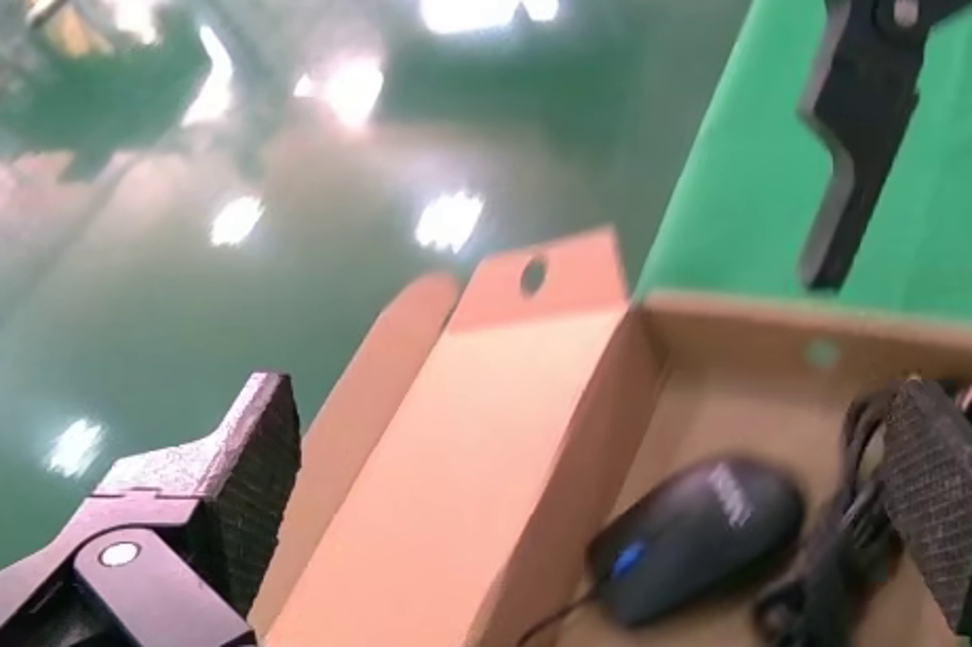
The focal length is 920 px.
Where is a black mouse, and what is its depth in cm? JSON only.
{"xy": [694, 536], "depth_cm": 41.0}
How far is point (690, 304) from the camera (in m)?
0.460
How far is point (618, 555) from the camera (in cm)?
43.5
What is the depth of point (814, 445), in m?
0.446
